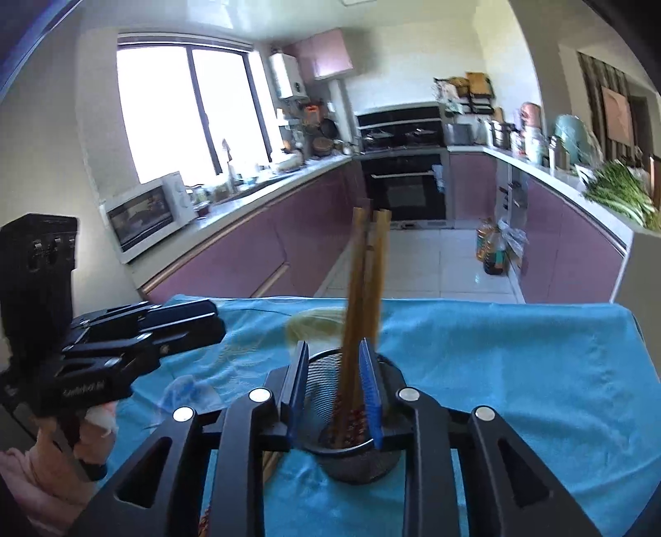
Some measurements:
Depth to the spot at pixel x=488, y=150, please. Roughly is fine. 1523 mm
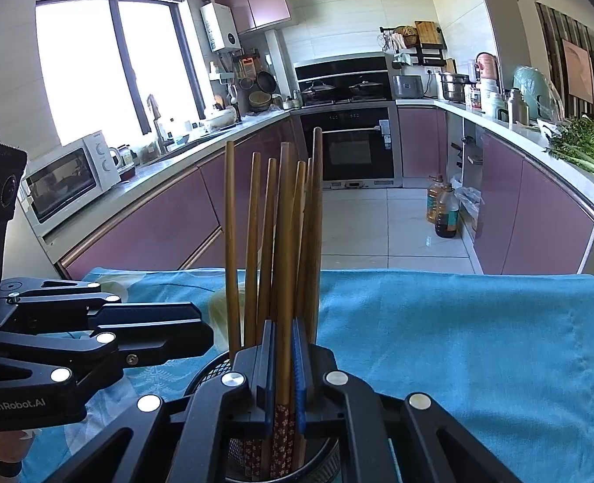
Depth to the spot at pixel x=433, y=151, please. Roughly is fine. 1953 mm
